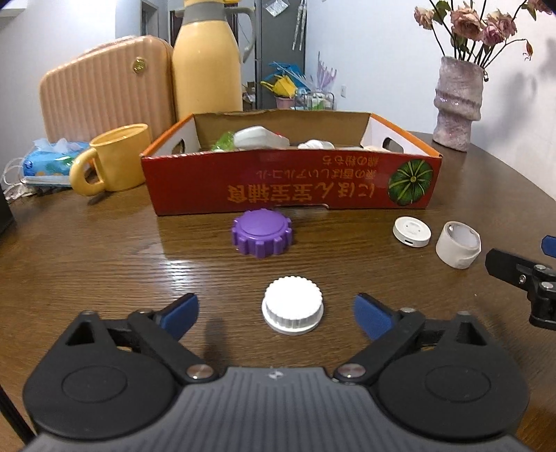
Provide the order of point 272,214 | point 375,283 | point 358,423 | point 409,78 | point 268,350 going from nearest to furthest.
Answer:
point 358,423 < point 268,350 < point 375,283 < point 272,214 < point 409,78

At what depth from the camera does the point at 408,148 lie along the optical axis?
307mm

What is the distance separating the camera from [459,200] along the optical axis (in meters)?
0.310

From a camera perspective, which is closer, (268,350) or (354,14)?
(268,350)

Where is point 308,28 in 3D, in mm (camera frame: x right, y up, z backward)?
(334, 2200, -2164)

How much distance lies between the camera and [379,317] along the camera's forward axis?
108 millimetres

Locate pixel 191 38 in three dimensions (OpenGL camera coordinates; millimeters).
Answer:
(-156, 351, -357)

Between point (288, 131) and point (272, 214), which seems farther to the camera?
point (288, 131)

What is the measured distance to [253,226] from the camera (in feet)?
0.730

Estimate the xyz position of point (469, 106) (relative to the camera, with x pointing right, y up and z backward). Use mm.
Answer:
(464, 303, -442)

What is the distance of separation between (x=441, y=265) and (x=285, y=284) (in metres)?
0.150

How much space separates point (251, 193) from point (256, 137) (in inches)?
3.06

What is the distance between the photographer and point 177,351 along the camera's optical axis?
6.8 cm

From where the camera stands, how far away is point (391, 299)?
0.584 feet

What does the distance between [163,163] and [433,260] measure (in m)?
0.272

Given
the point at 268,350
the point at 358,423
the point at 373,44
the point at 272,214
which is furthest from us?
the point at 373,44

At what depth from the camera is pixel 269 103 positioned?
273.8 centimetres

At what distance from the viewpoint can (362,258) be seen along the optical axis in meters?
0.216

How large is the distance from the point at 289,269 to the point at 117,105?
1.471ft

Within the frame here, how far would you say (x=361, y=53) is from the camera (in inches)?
50.89

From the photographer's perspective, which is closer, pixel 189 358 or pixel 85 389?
pixel 85 389

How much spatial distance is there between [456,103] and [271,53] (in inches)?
103.12

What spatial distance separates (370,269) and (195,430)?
0.627ft
